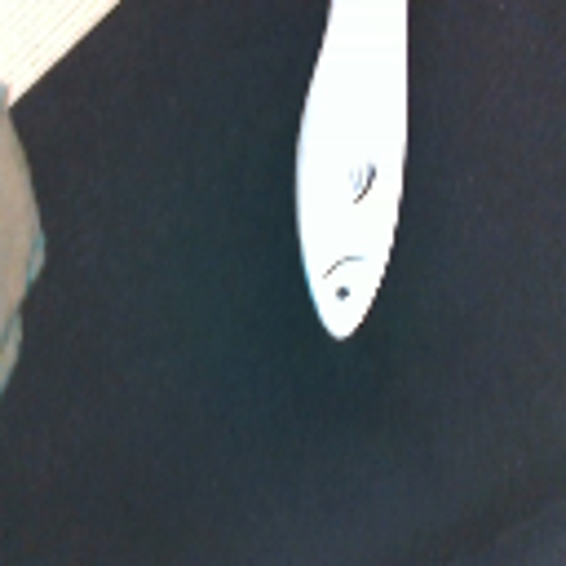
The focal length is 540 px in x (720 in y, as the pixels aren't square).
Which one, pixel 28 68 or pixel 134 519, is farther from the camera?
pixel 134 519

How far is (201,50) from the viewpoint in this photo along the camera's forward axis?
0.157m

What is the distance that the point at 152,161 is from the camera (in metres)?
0.169

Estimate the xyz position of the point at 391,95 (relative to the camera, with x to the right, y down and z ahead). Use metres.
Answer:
(0.031, -0.041, 0.155)

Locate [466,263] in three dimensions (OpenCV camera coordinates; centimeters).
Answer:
(6.1, -0.6, 17.9)

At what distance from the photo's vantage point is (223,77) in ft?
0.523

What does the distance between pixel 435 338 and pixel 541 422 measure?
50 mm

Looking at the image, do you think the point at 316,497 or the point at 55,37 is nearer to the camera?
the point at 55,37

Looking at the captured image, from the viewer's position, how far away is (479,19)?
15.3cm

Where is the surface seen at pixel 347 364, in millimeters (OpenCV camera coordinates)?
(23, 21, 194)

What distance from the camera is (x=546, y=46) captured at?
6.11 inches

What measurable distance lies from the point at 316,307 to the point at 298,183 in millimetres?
35

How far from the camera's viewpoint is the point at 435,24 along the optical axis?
0.154 meters

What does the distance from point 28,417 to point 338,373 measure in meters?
0.117

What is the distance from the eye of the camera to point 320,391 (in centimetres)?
19.8

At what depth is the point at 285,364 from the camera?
0.637ft

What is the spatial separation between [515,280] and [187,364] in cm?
11.5

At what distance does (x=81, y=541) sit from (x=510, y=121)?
7.96 inches

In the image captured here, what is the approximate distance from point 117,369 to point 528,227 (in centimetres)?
14.6

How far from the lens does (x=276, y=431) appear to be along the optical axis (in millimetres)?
205
